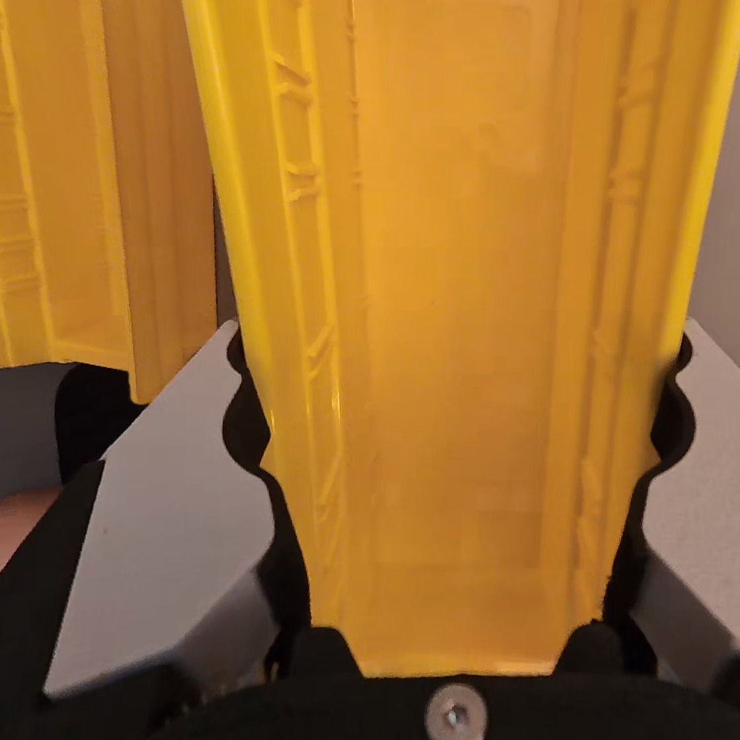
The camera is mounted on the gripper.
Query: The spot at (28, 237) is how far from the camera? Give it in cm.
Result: 35.6 cm
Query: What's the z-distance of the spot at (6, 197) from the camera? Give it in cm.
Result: 33.8 cm
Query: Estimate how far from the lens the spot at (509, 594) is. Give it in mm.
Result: 231 mm
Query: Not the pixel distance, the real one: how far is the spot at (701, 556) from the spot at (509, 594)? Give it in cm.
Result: 18.4 cm
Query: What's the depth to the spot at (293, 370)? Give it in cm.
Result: 14.1 cm
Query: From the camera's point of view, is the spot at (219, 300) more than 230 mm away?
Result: yes
